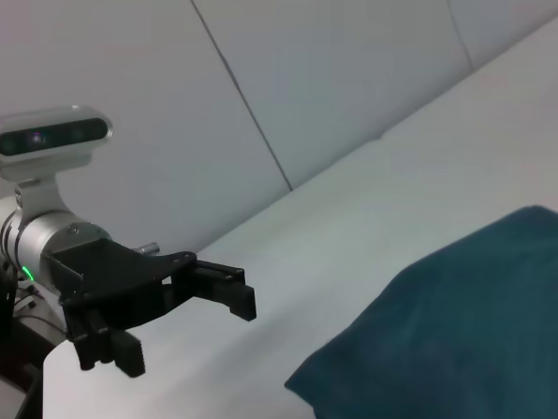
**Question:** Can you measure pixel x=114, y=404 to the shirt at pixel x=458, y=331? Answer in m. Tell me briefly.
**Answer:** Around 0.355m, point to point.

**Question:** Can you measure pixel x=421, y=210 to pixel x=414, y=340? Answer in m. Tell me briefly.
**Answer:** Around 0.220m, point to point.

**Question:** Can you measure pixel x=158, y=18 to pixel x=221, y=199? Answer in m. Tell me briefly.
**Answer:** Around 0.273m, point to point.

